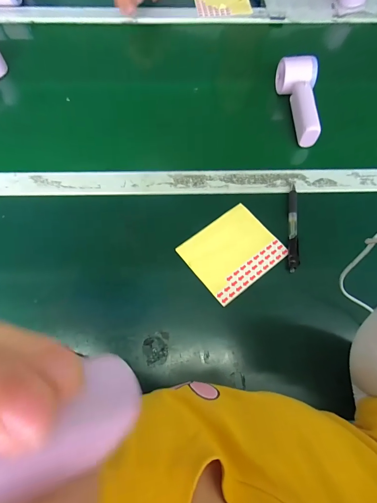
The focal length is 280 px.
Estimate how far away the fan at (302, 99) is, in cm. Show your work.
Edges: (295, 56), (300, 147)
True span across the view: about 15.2 cm
Span in the image = sqrt((300 - 295)^2 + (147 - 56)^2) = 91 px
Distance = focal length * true span / span in the image = 280 * 15.2 / 91 = 46.8 cm
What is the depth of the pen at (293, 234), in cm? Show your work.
Edges: (293, 184), (293, 272)
True span across the view: about 12.4 cm
Span in the image = 272 - 184 = 88 px
Distance = focal length * true span / span in the image = 280 * 12.4 / 88 = 39.5 cm
